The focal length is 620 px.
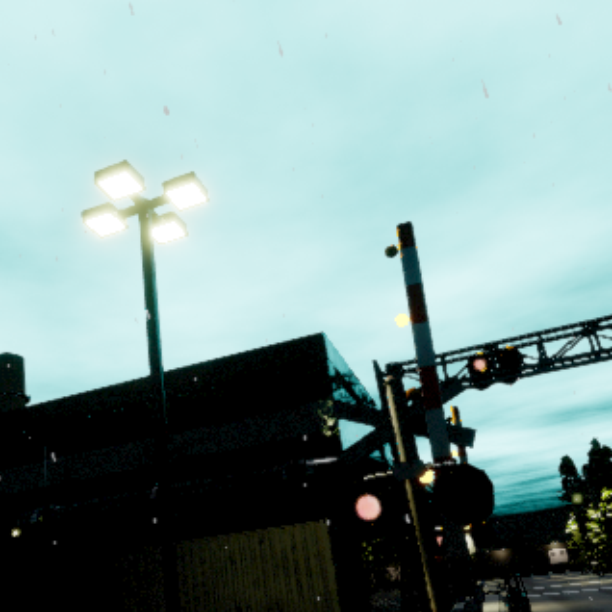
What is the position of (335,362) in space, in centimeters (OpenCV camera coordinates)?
(93, 228, 2301)

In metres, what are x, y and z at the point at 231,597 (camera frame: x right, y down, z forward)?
(-1.97, 7.58, 15.06)

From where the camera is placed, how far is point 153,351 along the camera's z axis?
34.3 ft

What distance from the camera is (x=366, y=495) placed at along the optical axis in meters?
8.14

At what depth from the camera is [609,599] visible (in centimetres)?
4030

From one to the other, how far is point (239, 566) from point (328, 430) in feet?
21.2

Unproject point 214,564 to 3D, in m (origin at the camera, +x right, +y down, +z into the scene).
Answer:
(-2.47, 6.90, 15.45)

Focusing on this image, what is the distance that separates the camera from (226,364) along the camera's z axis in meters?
22.6

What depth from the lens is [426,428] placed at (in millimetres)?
8680

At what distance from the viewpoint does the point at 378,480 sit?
853 centimetres

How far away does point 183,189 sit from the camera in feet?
37.6

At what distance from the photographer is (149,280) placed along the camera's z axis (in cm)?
1105

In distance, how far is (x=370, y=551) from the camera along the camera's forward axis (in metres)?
21.8
